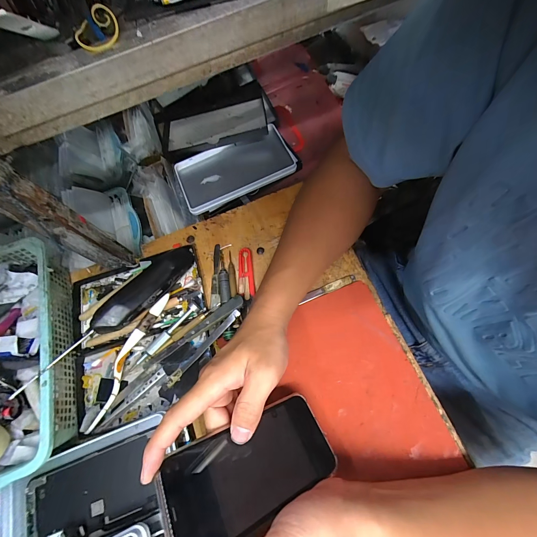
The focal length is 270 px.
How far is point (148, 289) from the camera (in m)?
0.335
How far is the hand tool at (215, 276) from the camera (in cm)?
37.7
